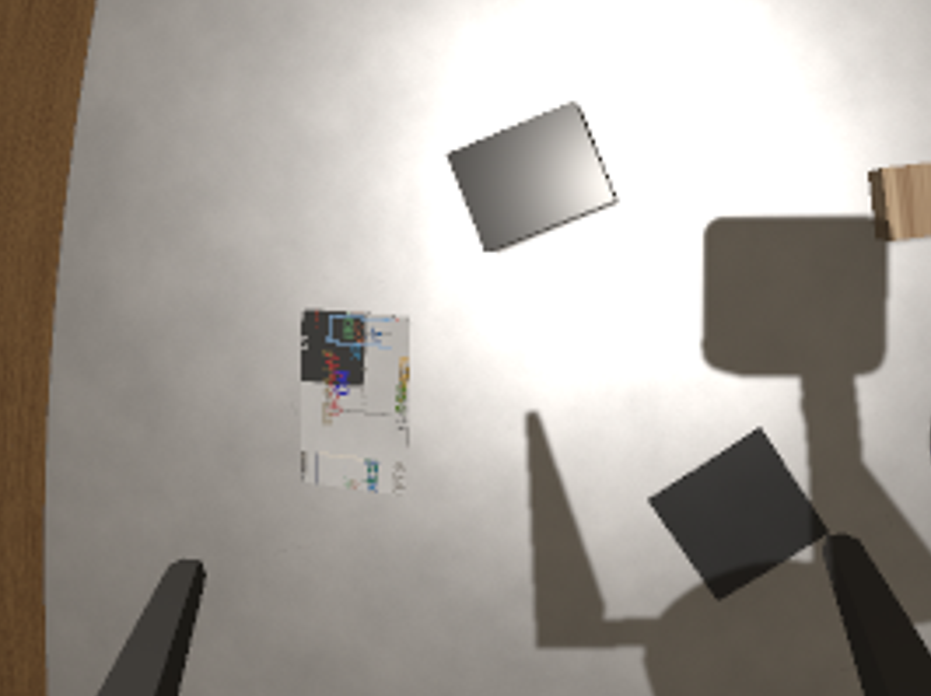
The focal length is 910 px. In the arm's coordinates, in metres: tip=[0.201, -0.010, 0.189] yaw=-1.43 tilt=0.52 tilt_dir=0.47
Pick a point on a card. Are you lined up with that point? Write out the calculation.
Card: pixel (355, 400)
Where the gripper would land: (628, 321)
Offset right in the image ≈ -0.128 m
Offset up in the image ≈ -0.035 m
Image right, in the arm's axes = (cos(yaw), sin(yaw)) = (cos(-1.43), sin(-1.43)) = (0.140, -0.990)
Image up, in the arm's axes = (-sin(yaw), cos(yaw)) = (0.990, 0.140)
Move = offset right × image right + offset up × image up = -0.128 × (0.140, -0.990) + (-0.035) × (0.990, 0.140) = (-0.053, 0.122) m
New position = tip + move = (0.201, -0.010) + (-0.053, 0.122) = (0.148, 0.112) m
Length of the move = √((-0.053)² + 0.122²) = 0.133 m
Lined up (within 0.02 m)? 0.133 ≥ 0.02, so no
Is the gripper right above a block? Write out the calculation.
Block: pixel (533, 176)
Where the gripper would land: (628, 321)
Offset right in the image ≈ -0.035 m
Offset up in the image ≈ 0.064 m
Image right, in the arm's axes = (cos(yaw), sin(yaw)) = (cos(-1.43), sin(-1.43)) = (0.140, -0.990)
Image up, in the arm's axes = (-sin(yaw), cos(yaw)) = (0.990, 0.140)
Move = offset right × image right + offset up × image up = -0.035 × (0.140, -0.990) + 0.064 × (0.990, 0.140) = (0.058, 0.044) m
New position = tip + move = (0.201, -0.010) + (0.058, 0.044) = (0.259, 0.034) m
Length of the move = √(0.058² + 0.044²) = 0.073 m
Lined up (within 0.02 m)? 0.073 ≥ 0.02, so no
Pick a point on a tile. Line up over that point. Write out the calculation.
Tile: pixel (740, 515)
Where the gripper would land: (628, 321)
Offset right in the image ≈ 0.050 m
Offset up in the image ≈ -0.090 m
Image right, in the arm's axes = (cos(yaw), sin(yaw)) = (cos(-1.43), sin(-1.43)) = (0.140, -0.990)
Image up, in the arm's axes = (-sin(yaw), cos(yaw)) = (0.990, 0.140)
Move = offset right × image right + offset up × image up = 0.050 × (0.140, -0.990) + (-0.090) × (0.990, 0.140) = (-0.082, -0.062) m
New position = tip + move = (0.201, -0.010) + (-0.082, -0.062) = (0.119, -0.072) m
Length of the move = √((-0.082)² + (-0.062)²) = 0.103 m
Lined up before moving (within 0.02 m)? 0.103 ≥ 0.02, so no
